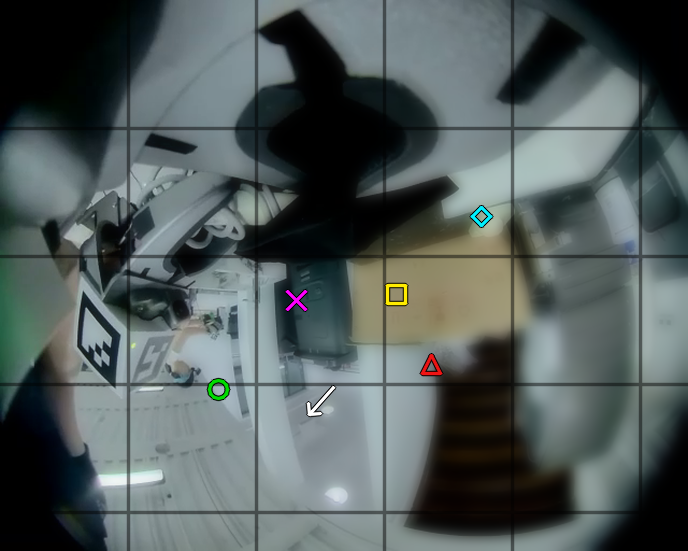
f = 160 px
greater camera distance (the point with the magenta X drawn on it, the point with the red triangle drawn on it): the point with the red triangle drawn on it
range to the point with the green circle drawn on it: 10.8 feet
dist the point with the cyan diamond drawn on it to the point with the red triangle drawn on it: 7.4 feet
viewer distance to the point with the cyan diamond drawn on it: 0.9 feet
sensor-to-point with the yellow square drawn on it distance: 1.5 feet
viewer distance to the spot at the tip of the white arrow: 13.6 feet
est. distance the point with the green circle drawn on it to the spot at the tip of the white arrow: 9.2 feet
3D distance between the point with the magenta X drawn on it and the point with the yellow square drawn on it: 3.1 feet
